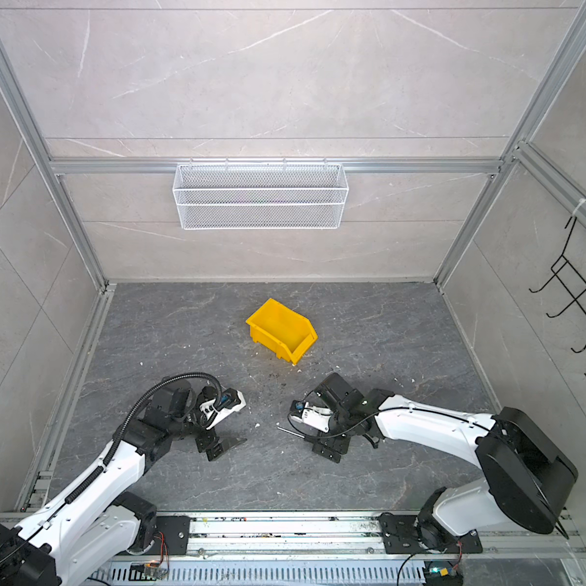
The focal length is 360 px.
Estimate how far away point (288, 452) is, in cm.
86.3
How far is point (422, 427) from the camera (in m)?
0.548
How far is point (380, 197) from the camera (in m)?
1.031
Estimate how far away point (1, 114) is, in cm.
80.3
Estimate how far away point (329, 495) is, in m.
0.805
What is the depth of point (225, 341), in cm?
107.8
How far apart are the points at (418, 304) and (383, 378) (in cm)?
32.8
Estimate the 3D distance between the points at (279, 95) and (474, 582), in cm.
110.4
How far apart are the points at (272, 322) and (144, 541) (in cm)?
64.1
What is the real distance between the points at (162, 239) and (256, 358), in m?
0.486
